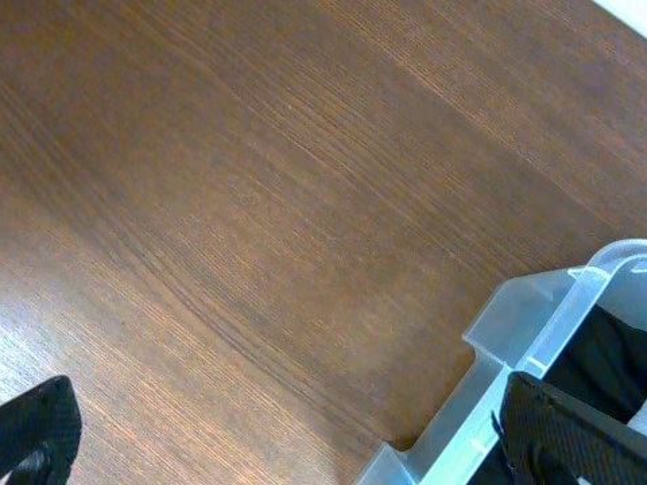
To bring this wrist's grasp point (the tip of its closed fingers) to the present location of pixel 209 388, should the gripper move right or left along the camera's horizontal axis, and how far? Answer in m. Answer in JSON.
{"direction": "left", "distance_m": 0.084}

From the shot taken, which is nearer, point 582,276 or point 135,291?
point 582,276

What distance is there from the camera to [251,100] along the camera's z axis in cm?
36.2

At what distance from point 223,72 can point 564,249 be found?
0.318 meters

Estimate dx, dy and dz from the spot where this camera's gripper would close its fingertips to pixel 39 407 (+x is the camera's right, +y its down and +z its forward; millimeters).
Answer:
(-45, -3, -18)

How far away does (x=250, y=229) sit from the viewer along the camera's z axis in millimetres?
355

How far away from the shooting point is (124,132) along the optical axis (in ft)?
1.162

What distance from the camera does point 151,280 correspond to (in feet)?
1.139

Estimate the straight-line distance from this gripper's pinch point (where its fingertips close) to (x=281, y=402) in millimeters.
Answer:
270

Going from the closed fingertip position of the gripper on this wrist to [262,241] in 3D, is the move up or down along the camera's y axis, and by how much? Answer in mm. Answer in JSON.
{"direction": "up", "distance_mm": 34}

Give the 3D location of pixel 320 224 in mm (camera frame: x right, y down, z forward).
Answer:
(-4, -15, 359)

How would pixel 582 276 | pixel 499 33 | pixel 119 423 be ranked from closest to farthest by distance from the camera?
pixel 582 276 < pixel 119 423 < pixel 499 33

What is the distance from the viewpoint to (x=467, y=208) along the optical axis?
1.203ft

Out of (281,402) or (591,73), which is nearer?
(281,402)

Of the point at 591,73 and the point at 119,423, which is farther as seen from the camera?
the point at 591,73

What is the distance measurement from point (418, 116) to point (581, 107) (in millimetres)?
137

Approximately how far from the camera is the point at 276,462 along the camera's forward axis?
13.52 inches

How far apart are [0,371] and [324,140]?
32.4 cm

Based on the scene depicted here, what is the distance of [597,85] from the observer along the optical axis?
0.380m

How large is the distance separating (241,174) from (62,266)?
6.51 inches

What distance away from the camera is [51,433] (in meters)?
0.081

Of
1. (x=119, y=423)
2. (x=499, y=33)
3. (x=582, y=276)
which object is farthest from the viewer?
(x=499, y=33)

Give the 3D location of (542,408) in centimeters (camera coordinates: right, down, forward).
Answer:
(4.1, 3.1, 8.4)

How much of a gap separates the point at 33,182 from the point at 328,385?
0.295 meters

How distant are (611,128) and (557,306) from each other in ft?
0.743

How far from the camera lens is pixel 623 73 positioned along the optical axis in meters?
0.382

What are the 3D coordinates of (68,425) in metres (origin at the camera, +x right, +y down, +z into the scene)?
(-0.054, 0.038, 0.088)
